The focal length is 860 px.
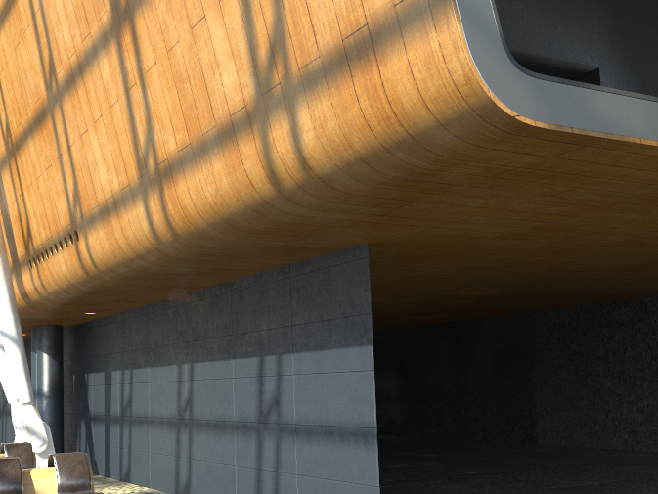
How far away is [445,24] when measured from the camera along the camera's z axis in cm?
498

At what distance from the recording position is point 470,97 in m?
5.04

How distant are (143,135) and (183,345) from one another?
4865 mm

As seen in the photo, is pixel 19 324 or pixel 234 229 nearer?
pixel 234 229

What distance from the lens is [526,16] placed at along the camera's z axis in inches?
546

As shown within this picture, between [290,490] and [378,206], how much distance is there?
169 inches

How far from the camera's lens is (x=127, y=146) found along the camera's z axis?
9.17 meters

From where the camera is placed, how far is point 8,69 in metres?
12.3

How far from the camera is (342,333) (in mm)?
9148

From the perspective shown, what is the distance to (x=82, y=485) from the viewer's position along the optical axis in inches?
396

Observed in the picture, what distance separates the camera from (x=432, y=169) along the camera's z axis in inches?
236

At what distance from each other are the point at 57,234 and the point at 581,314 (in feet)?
41.7

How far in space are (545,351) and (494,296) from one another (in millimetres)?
6319

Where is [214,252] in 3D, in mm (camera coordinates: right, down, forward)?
(-1223, 64, 9145)

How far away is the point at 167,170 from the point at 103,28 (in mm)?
1842

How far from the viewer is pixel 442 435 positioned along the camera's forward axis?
2394cm

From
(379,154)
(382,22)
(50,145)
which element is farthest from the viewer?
(50,145)

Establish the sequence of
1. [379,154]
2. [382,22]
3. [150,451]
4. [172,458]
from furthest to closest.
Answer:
[150,451], [172,458], [379,154], [382,22]

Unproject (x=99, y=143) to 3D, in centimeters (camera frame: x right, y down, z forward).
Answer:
(-265, -119, 985)

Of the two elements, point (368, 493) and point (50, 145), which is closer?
point (368, 493)

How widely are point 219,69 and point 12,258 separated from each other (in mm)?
8662

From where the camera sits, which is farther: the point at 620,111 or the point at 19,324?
the point at 19,324

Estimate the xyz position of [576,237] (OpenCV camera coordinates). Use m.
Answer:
(2.53, -0.09, 9.08)
